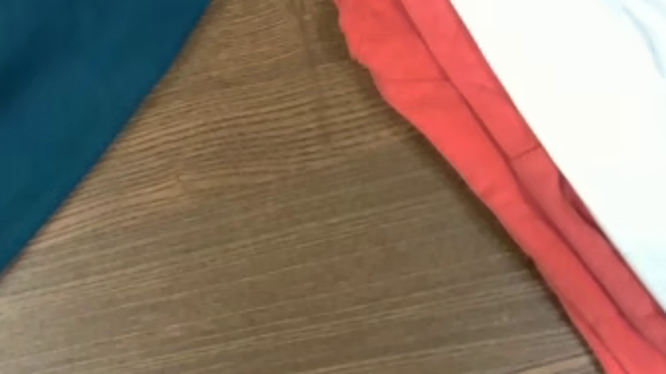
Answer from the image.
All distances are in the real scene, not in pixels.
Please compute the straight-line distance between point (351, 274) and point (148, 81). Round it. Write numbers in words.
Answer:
five inches
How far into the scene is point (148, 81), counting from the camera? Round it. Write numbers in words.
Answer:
twelve inches
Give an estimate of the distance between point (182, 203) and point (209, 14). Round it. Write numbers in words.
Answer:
four inches
